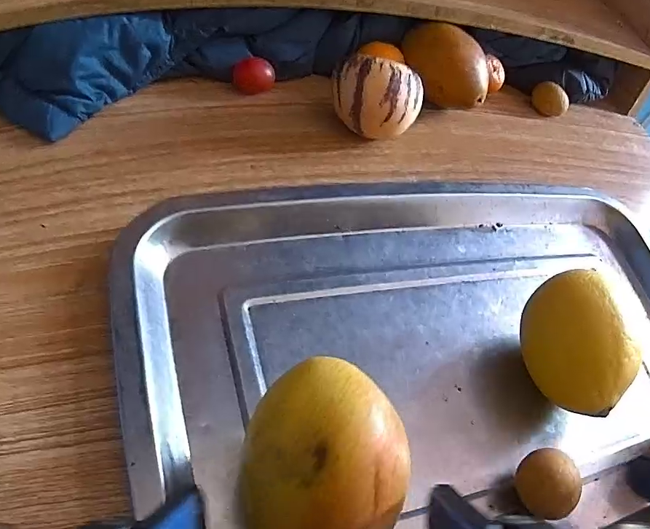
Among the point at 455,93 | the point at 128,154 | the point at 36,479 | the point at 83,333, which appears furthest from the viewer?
the point at 455,93

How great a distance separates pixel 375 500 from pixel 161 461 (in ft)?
0.243

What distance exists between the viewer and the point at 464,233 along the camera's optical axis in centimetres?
27.9

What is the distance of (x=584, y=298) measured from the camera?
20.2cm

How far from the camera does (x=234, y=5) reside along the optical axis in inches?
11.45

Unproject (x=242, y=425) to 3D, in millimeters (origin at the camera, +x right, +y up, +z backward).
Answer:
(-31, -60, -194)

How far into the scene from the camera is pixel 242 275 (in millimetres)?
235

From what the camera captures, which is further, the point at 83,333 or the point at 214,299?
the point at 214,299

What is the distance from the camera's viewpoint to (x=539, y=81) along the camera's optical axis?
0.392m

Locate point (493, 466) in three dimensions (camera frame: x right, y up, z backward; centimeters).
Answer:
(7.0, -8.0, -20.1)

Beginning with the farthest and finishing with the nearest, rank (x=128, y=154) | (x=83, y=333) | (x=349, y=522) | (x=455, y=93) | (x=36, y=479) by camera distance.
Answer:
(x=455, y=93), (x=128, y=154), (x=83, y=333), (x=36, y=479), (x=349, y=522)

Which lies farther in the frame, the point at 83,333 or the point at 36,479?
the point at 83,333

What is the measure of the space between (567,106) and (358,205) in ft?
0.761

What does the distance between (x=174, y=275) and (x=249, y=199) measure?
0.049 metres

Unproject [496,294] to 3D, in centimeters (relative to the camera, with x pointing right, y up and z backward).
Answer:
(8.5, -1.3, -25.9)

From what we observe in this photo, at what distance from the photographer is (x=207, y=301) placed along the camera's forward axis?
0.735 ft

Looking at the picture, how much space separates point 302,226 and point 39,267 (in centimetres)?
12.4

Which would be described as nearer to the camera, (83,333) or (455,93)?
(83,333)

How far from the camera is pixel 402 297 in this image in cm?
24.5

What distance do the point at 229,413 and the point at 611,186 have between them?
0.311 metres

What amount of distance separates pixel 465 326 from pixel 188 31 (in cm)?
23.2

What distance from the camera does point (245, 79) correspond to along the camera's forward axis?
0.318 m

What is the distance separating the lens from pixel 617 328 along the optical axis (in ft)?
0.643
